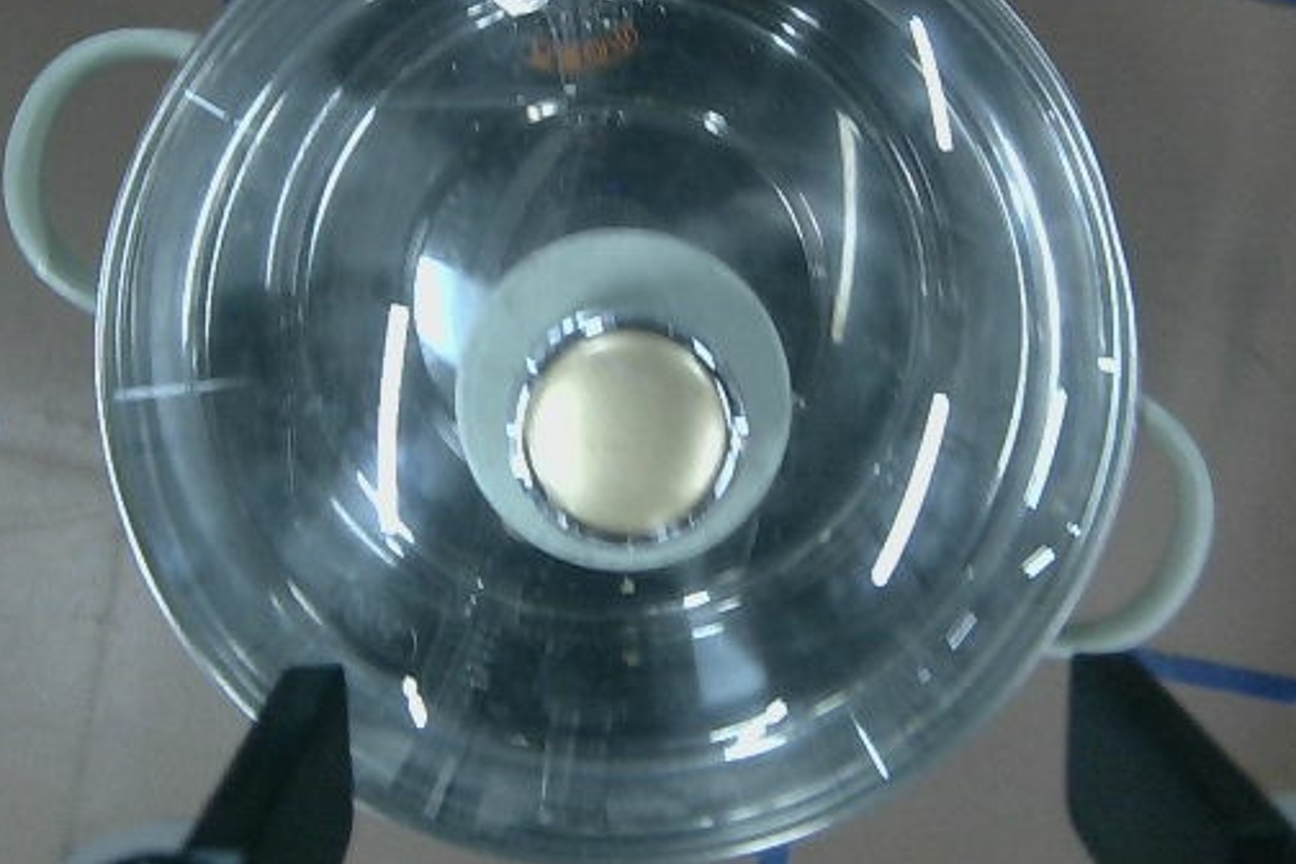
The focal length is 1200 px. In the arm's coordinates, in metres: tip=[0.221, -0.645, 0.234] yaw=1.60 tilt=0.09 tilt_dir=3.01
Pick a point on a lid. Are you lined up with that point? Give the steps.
Lid: at (615, 317)
Where the gripper would land: (672, 556)
Error right in the image: about -0.009 m
Error up in the image: about 0.044 m
Image right, in the arm's axes = (cos(yaw), sin(yaw)) = (cos(1.60), sin(1.60)) = (-0.029, 1.000)
Image up, in the arm's axes = (-sin(yaw), cos(yaw)) = (-1.000, -0.029)
Move = error right * image right + error up * image up = -0.009 * (-0.029, 1.000) + 0.044 * (-1.000, -0.029) = (-0.044, -0.010) m
New position = tip + move = (0.221, -0.645) + (-0.044, -0.010) = (0.177, -0.655) m
Distance to move = sqrt((-0.044)^2 + (-0.010)^2) = 0.045 m
Lined up (within 0.02 m)? 0.045 >= 0.02, so no
